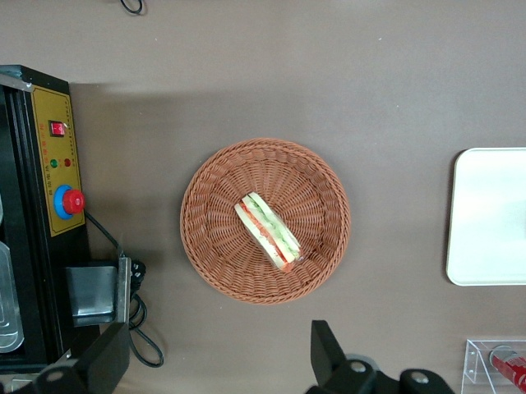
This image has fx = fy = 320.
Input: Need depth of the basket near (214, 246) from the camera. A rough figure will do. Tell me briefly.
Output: Close to 60 cm.
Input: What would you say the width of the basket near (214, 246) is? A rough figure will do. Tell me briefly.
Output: Close to 29 cm.
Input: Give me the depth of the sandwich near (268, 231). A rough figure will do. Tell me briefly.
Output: 51 cm from the camera.
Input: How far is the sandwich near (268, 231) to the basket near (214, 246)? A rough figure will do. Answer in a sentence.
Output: They're about 14 cm apart.
